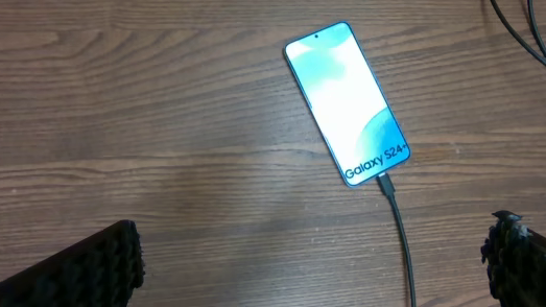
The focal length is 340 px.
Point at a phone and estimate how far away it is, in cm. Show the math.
Location: (339, 87)
Endpoints: (314, 32), (381, 173)
Span in pixels = √((381 − 314)² + (173 − 32)²) = 156 px
Real span ≈ 15.7 cm
Distance from the camera = focal length × real span / span in pixels = 340 × 15.7 / 156 = 34.2 cm
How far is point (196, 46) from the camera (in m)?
0.337
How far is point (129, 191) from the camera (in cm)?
31.2
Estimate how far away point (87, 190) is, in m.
0.307
